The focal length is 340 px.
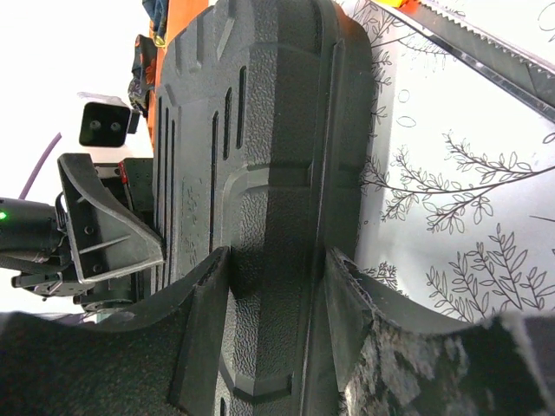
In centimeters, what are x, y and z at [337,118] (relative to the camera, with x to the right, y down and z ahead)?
(2.3, -3.7, 13.5)

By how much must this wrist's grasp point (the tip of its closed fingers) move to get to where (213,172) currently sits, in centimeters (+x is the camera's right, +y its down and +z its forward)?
(-3.1, -3.7, 1.0)

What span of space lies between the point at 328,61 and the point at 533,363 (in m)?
0.121

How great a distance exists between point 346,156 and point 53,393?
5.04 inches

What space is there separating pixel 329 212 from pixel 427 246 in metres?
0.041

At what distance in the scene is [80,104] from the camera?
0.927ft

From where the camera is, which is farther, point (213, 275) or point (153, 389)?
point (213, 275)

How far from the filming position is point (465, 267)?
0.119 metres

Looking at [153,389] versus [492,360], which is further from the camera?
[153,389]

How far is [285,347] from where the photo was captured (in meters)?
0.136

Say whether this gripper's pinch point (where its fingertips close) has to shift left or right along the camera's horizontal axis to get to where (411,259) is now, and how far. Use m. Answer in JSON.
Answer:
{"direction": "right", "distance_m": 0.055}

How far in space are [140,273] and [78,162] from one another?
294mm

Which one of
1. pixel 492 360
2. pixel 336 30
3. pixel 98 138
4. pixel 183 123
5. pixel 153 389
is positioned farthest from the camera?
pixel 98 138

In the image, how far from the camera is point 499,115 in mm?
108

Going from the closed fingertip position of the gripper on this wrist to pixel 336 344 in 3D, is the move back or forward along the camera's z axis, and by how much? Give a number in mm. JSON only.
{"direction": "back", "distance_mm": 32}

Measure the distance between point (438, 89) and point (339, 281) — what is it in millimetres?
83

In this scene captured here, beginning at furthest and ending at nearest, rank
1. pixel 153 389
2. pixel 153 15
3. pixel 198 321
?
pixel 153 15 > pixel 198 321 > pixel 153 389

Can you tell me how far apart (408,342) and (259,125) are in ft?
0.312

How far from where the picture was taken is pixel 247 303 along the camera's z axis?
13.3cm

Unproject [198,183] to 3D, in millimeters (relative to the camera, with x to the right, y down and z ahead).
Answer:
(-42, -15, 174)

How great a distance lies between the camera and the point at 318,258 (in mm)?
137

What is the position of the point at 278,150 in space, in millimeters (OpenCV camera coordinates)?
(-1, -23, 125)

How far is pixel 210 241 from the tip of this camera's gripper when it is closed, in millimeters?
35

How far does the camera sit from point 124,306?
0.500 m

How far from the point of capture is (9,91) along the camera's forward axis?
24.03 inches

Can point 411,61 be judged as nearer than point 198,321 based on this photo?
No

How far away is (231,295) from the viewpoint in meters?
0.140
